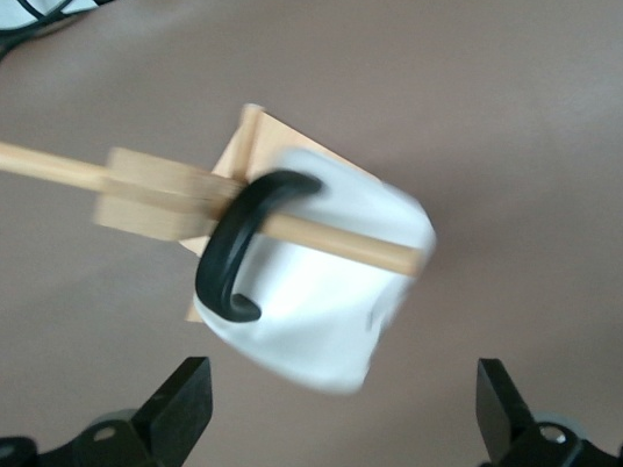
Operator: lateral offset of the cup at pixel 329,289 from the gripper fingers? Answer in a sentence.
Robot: I'd say 0.8 centimeters to the left.
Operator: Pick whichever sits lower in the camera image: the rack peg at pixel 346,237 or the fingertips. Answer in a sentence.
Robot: In the camera image, the fingertips appear lower than the rack peg at pixel 346,237.
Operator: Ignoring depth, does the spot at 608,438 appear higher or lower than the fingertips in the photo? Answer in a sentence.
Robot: In the photo, the spot at 608,438 appears lower than the fingertips.
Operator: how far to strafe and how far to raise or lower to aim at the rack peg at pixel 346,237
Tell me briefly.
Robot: Approximately 0.1 centimeters to the right and 5.4 centimeters up.
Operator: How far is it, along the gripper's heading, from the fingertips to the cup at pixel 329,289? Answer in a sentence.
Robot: I'd say 2.7 centimeters.
